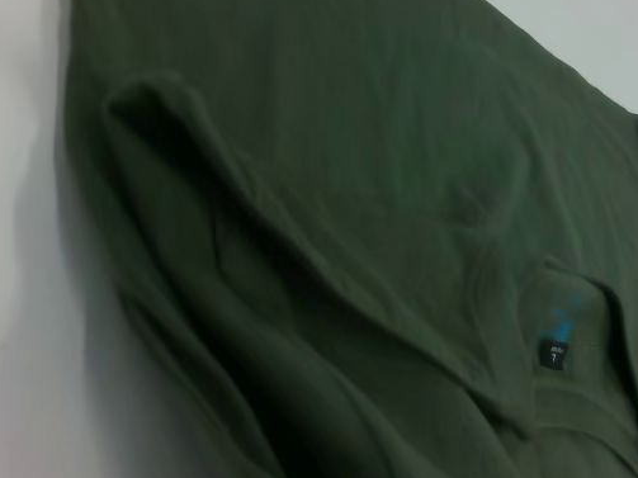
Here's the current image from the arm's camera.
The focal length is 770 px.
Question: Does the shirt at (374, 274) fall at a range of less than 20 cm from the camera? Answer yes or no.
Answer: no

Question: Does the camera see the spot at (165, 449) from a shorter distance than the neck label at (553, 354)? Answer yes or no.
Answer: yes

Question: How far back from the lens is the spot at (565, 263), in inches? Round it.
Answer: about 17 in

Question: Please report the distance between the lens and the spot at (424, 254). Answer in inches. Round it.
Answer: about 13 in

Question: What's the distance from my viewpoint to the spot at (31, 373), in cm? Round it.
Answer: about 19 cm

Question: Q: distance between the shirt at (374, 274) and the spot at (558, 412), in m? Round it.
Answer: about 0.12 m

